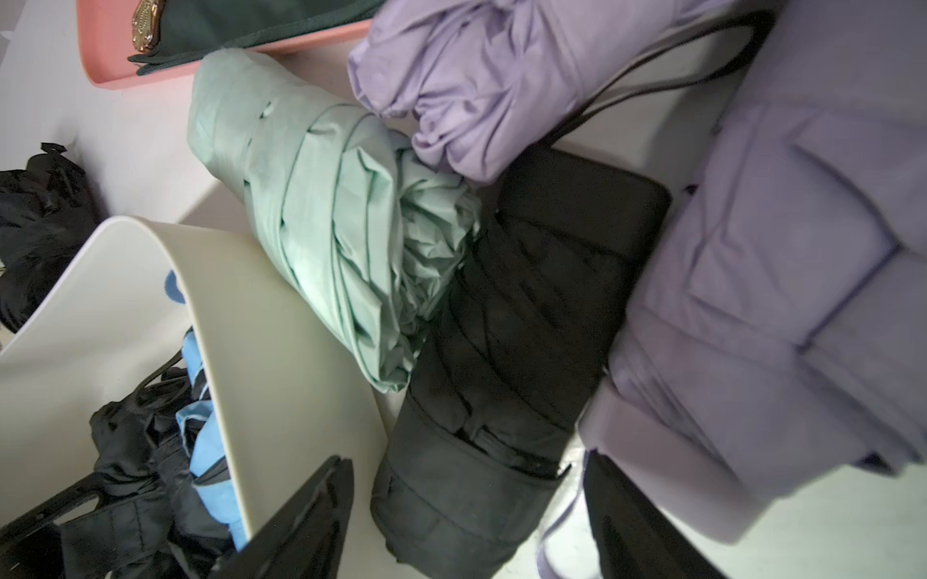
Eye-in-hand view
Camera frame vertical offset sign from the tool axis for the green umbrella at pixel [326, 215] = up
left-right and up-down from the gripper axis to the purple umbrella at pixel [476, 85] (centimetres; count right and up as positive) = [+0, +9]
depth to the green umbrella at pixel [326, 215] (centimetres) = 11
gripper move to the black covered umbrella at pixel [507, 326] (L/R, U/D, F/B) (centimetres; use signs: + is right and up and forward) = [+1, +3, +3]
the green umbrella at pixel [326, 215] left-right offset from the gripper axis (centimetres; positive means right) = -5
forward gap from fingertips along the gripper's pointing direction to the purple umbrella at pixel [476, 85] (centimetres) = 4
